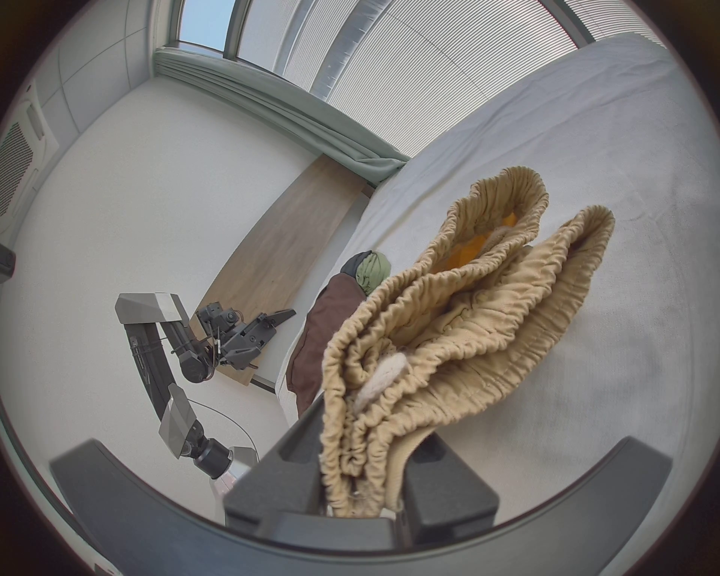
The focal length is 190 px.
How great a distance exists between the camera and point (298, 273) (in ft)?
3.292

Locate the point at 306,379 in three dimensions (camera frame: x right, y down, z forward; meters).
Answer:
(-0.144, 0.246, 0.488)

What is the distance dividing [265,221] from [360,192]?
693mm

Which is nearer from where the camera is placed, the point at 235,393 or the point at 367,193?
the point at 235,393

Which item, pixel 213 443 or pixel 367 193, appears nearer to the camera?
pixel 213 443

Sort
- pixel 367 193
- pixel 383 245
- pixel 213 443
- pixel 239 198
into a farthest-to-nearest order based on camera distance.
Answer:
pixel 367 193 > pixel 239 198 > pixel 383 245 > pixel 213 443

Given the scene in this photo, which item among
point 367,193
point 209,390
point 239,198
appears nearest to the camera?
point 209,390

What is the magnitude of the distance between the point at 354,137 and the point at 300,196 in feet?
1.673

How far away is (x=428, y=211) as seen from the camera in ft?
1.590

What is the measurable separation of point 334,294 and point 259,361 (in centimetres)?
59.3

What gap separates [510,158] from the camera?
11.65 inches

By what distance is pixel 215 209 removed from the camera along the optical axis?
0.882 meters

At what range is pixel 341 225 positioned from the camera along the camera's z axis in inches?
47.37

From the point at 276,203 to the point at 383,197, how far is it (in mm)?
608

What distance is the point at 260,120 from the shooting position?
1.066 metres

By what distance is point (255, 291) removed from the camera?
35.08 inches

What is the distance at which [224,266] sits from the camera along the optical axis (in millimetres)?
845

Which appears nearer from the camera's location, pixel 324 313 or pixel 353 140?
pixel 324 313

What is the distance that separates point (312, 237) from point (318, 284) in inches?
10.67

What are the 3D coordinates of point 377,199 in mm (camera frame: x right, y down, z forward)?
(106, -523, 1080)

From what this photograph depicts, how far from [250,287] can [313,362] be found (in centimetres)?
60.4

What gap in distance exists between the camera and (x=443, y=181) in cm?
49.7

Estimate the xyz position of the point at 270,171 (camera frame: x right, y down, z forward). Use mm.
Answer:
(-569, -750, 1065)
